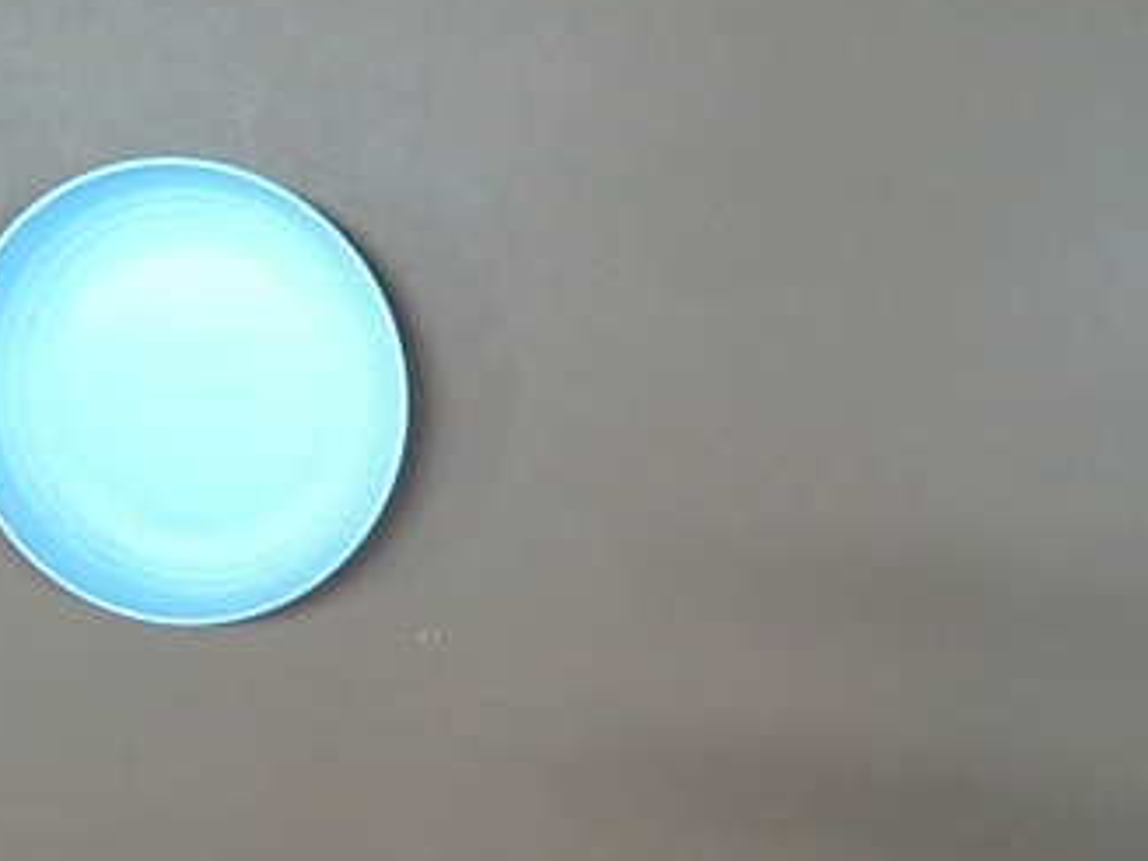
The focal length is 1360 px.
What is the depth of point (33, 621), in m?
0.630
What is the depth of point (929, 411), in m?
0.599
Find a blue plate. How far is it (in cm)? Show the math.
Location: (180, 386)
Opposite edges: (182, 159), (182, 624)
Span in pixels = 624 - 159 = 465 px
Real span ~ 20.0 cm
Depth = focal length * real span / span in pixels = 1360 * 20.0 / 465 = 58.5 cm
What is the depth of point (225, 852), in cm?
65.0
